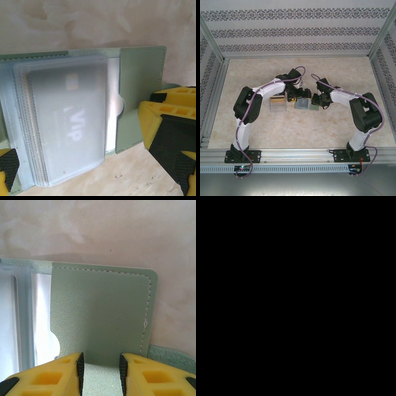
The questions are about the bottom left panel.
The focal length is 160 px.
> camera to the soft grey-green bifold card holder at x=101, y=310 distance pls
8.9cm
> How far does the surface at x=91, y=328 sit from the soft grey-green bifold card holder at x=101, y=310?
1.3cm
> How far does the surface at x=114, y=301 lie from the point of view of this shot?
8.6cm
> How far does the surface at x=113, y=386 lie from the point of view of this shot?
9.6cm
